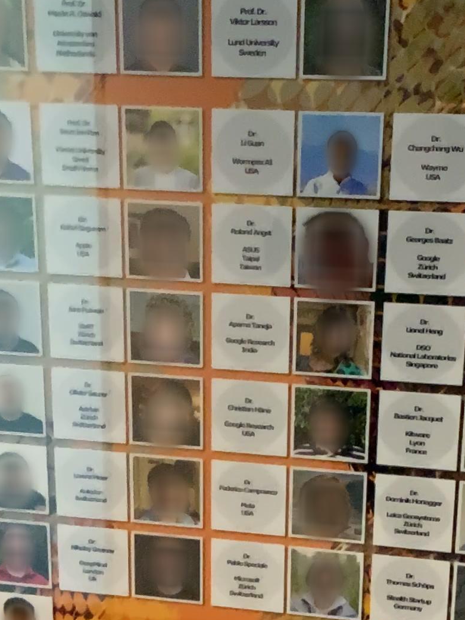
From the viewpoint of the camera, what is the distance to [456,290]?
0.80 metres

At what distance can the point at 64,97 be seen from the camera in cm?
83

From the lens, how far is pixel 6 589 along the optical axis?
97cm

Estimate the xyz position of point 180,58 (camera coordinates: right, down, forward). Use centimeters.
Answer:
(-4, -21, 80)

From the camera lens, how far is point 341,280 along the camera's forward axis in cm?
82

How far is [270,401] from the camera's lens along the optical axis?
859 millimetres

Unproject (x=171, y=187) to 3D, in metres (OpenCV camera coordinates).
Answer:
(-0.05, -0.11, 0.83)

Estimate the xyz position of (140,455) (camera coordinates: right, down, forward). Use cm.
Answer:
(-9, 14, 90)

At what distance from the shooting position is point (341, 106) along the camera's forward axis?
2.57ft

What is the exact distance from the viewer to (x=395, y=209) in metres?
0.79

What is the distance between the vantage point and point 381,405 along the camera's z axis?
0.84 metres

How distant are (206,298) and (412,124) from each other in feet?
0.76

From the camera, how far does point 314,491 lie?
87 cm

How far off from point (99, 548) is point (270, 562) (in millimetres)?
169
